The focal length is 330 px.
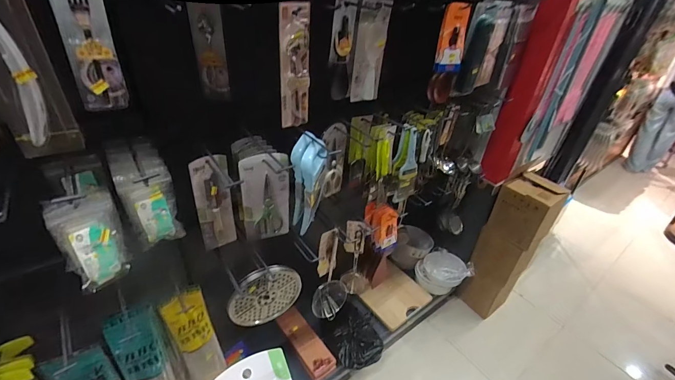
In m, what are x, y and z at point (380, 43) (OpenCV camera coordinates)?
(0.114, -0.383, 0.846)

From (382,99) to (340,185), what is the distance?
0.366m

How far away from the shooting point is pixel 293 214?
93.9 cm

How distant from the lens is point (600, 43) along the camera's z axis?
3.970ft

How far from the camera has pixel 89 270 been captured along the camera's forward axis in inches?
22.03

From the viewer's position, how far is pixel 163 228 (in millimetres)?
658

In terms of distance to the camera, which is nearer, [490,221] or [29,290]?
[29,290]

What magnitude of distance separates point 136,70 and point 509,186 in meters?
1.375

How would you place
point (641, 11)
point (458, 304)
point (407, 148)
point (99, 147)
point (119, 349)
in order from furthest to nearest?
point (458, 304), point (641, 11), point (407, 148), point (119, 349), point (99, 147)

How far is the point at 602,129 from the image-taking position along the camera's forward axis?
160.6cm

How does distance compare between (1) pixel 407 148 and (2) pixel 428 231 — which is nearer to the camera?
(1) pixel 407 148

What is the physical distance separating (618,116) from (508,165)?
2.867ft

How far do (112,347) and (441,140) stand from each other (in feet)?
3.669

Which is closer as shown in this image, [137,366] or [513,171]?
[137,366]

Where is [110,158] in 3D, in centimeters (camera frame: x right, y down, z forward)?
(-42.7, -6.0, 63.7)

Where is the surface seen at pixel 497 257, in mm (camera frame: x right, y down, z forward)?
(760, 318, 1514)

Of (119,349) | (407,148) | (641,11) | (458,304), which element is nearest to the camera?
(119,349)

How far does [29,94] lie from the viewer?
43.1 centimetres

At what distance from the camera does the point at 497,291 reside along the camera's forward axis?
5.187 ft

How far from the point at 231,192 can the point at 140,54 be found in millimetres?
362

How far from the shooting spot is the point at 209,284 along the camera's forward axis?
4.248 ft

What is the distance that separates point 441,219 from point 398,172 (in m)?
0.585

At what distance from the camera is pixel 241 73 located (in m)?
0.777
